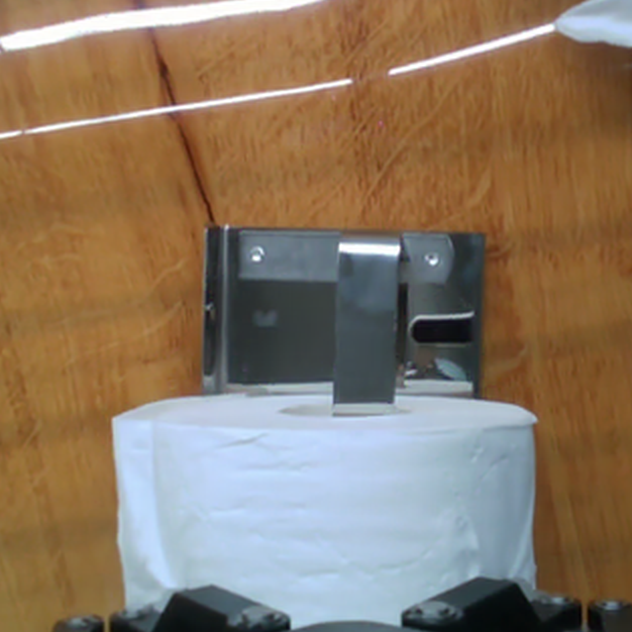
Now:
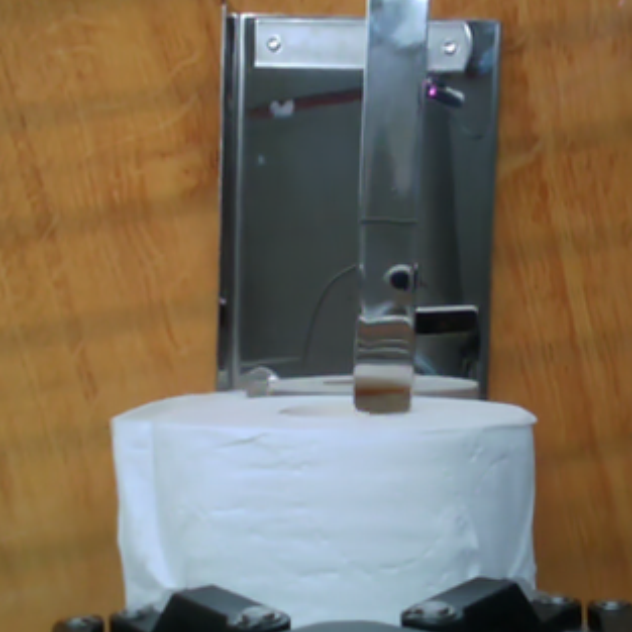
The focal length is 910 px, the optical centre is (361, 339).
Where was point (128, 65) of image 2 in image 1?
[112, 273]
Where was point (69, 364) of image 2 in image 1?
[48, 571]
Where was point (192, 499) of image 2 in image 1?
moved
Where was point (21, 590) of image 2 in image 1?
out of view
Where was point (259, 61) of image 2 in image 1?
[243, 273]
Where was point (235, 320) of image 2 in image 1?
hidden
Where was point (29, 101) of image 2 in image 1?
[14, 309]
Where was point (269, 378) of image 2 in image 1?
hidden
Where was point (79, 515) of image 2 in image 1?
out of view
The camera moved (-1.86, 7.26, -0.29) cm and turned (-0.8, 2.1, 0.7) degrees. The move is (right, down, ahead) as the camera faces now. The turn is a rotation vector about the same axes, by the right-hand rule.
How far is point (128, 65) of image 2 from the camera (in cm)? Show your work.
Match in image 1: (112, 273)
Lens distortion: small
Corrected for the turn = (112, 273) rotated by (0.8, -2.1, -0.7) degrees = (75, 263)
Shift in y = 263 - 65 = 198 px
Pixels from centre = 263 - 339 = -76 px
Depth = (focal length * move down - pixels from centre * move ahead) / shift = (910 * 7.26 - (-76) * (-0.29)) / 198 = (6606.6 - 22.04) / 198 = 6584.56 / 198 = 33.3 cm
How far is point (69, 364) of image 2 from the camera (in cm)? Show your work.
Match in image 1: (48, 571)
Lens distortion: small
Corrected for the turn = (48, 571) rotated by (0.8, -2.1, -0.7) degrees = (14, 565)
Shift in y = 565 - 364 = 201 px
Pixels from centre = 565 - 339 = 226 px
Depth = (focal length * move down - pixels from centre * move ahead) / shift = (910 * 7.26 - 226 * (-0.29)) / 201 = (6606.6 - (-65.54)) / 201 = 6672.14 / 201 = 33.2 cm
